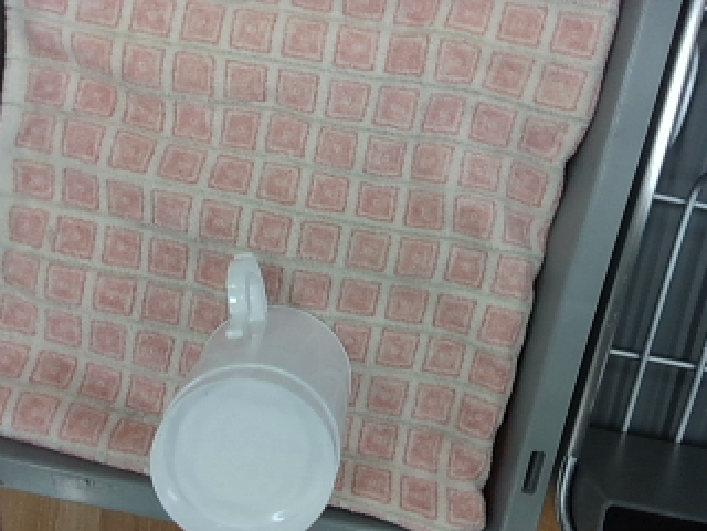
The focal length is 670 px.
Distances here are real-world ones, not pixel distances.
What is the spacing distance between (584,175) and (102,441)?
0.241m

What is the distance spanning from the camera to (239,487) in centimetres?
24.6

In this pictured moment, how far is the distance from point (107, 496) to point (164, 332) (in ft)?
0.248

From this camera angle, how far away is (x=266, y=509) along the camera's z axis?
0.803ft

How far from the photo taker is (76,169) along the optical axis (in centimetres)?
30.4

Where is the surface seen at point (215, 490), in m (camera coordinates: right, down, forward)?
(-0.054, 0.082, 0.246)

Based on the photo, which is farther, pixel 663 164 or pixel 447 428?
pixel 663 164

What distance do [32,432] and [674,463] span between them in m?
0.300

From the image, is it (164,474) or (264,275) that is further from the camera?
(264,275)

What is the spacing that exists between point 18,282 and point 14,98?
82 mm

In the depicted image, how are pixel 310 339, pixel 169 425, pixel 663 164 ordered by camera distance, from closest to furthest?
pixel 169 425
pixel 310 339
pixel 663 164

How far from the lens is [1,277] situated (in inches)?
12.35

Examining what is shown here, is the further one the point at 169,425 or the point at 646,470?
the point at 646,470

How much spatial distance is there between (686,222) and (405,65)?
16.8 centimetres

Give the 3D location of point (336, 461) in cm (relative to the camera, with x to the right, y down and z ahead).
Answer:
(-1.0, 7.0, 24.1)

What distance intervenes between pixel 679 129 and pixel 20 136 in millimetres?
319

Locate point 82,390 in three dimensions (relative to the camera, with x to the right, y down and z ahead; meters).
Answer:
(-0.132, 0.059, 0.318)

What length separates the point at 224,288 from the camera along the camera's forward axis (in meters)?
0.307

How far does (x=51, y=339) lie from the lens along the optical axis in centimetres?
32.0

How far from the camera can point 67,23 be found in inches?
11.51

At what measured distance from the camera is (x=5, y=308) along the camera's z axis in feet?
1.042

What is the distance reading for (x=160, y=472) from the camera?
9.44 inches

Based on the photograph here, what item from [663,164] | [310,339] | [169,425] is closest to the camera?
[169,425]
